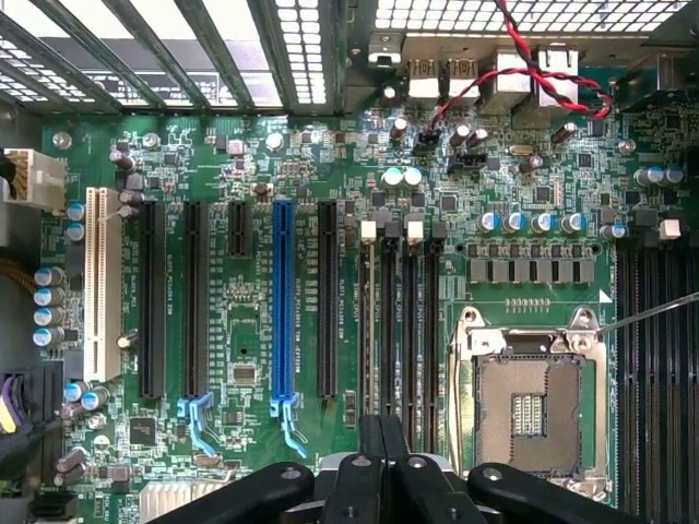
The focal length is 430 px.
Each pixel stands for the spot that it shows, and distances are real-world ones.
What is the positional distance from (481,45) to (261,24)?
0.314 ft

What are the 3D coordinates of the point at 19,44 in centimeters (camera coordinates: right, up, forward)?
(-11.1, 7.5, 14.4)

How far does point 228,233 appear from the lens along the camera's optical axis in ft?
0.654

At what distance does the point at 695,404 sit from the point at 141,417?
0.870 ft

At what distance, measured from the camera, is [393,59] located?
0.180 meters

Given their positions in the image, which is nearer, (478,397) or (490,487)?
(490,487)

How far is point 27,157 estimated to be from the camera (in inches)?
7.04

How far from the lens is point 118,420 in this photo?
201 millimetres

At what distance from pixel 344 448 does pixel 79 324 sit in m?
0.138

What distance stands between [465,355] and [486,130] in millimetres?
109

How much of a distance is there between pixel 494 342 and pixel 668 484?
4.30 inches

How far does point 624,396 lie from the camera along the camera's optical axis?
0.206 metres

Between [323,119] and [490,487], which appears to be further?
[323,119]

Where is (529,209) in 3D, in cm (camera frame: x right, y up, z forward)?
(8.7, 2.8, 20.8)

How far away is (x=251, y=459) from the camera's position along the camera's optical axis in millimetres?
203

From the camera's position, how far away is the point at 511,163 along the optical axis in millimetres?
208

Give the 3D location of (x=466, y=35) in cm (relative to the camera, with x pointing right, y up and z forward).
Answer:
(4.8, 9.3, 17.1)

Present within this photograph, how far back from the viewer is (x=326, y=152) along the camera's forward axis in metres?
0.206

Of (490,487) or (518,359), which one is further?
(518,359)

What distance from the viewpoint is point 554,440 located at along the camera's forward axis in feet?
0.671

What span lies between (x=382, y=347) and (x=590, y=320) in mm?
102
